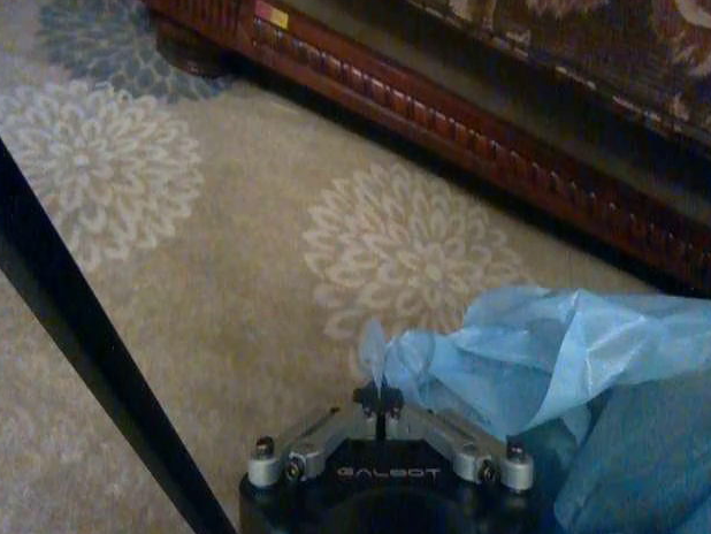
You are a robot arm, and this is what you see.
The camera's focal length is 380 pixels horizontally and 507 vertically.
Now find how far the point at (59, 195) is from the point at (457, 29).
[1] 57 cm
[2] 29 cm
-> 1
How far is the point at (329, 58) from me, looking through this camera?
[1] 138 cm
[2] 66 cm
[3] 31 cm
[4] 15 cm
-> 2
Looking at this photo, what's the depth of the point at (159, 132)?
[1] 63 cm
[2] 29 cm
[3] 135 cm
-> 1
Check whether the distance from the camera to the point at (250, 252) is below 100 cm.
[1] Yes
[2] No
-> 1
How far is it from the point at (498, 84) over to the point at (329, 58)?
[1] 29 cm
[2] 64 cm
-> 1
